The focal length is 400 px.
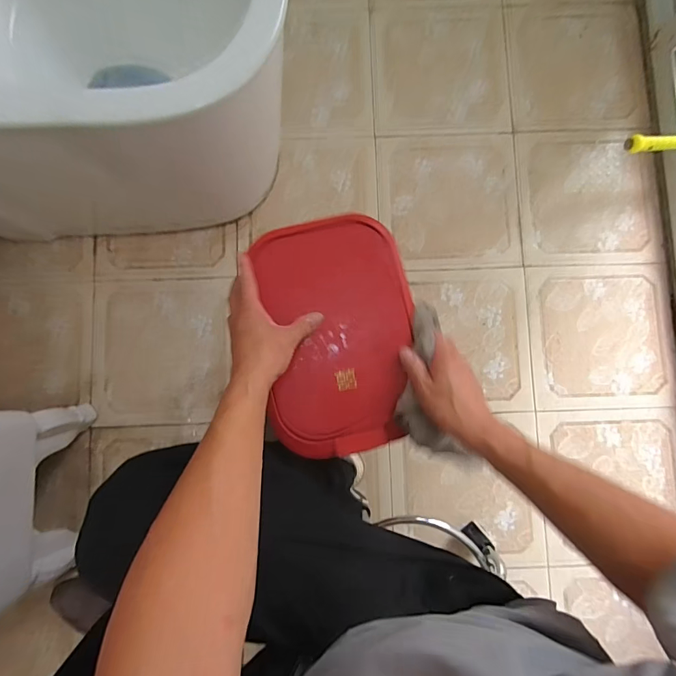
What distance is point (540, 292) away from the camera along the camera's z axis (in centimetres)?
85.0

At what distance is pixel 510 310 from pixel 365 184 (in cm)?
40.7

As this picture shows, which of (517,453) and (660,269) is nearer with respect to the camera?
(517,453)

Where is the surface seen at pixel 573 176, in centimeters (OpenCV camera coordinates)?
(50.6, -34.8, 87.1)

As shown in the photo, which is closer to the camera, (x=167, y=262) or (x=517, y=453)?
(x=517, y=453)

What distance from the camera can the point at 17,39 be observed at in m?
0.557

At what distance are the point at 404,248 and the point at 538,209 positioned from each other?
0.978 feet

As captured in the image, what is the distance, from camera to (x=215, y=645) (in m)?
0.259

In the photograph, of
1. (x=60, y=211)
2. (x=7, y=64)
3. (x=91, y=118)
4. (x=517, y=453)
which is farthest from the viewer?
(x=60, y=211)

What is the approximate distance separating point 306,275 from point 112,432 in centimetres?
59.0

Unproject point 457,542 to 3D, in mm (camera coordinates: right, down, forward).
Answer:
(223, 381, 754)

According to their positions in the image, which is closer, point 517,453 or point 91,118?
point 517,453

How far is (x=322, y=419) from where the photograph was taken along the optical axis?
50.1 cm

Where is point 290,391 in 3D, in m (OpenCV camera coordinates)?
(-0.059, 0.066, 0.498)

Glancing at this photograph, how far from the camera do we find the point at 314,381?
50.3cm

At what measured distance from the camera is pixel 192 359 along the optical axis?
832 millimetres

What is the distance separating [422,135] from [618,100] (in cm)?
43.8

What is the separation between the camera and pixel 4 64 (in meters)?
0.544

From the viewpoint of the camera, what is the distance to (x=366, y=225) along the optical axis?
521mm

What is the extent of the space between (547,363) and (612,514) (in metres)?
0.528

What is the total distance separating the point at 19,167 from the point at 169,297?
12.76 inches

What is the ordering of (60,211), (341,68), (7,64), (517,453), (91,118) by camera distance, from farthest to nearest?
1. (341,68)
2. (60,211)
3. (91,118)
4. (7,64)
5. (517,453)

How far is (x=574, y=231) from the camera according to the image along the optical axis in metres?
0.861
